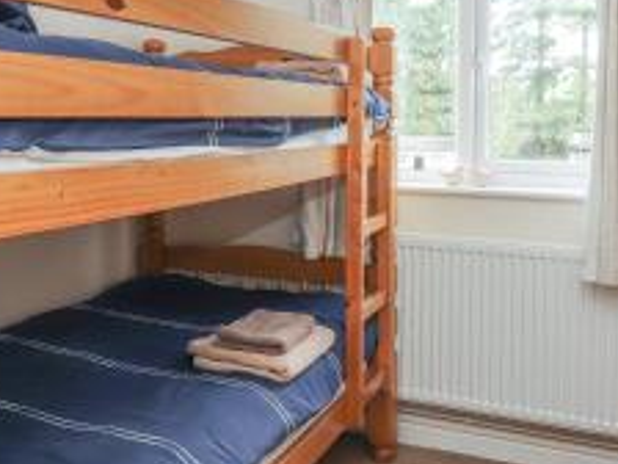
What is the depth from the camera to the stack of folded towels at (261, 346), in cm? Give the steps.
Edges: (193, 339), (324, 355)
Real size parallel to the image plane: about 34.9 cm
Size in the image = sqrt((324 - 193)^2 + (355 - 339)^2) = 132 px
Focal length: about 800 px
Distance = focal length * real size / size in the image = 800 * 34.9 / 132 = 211.5 cm
